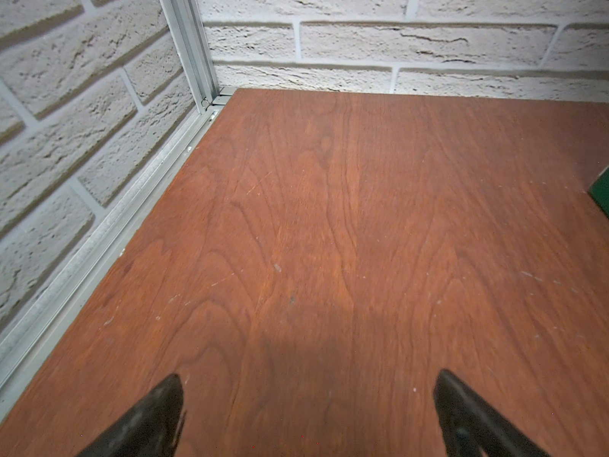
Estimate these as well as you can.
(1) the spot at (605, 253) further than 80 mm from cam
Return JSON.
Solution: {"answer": true}
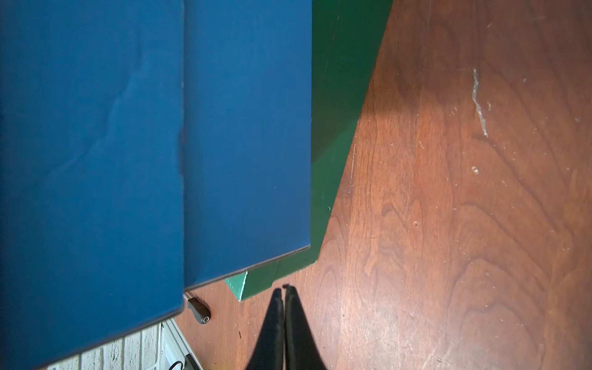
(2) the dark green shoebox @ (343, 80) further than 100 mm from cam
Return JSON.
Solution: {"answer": true}
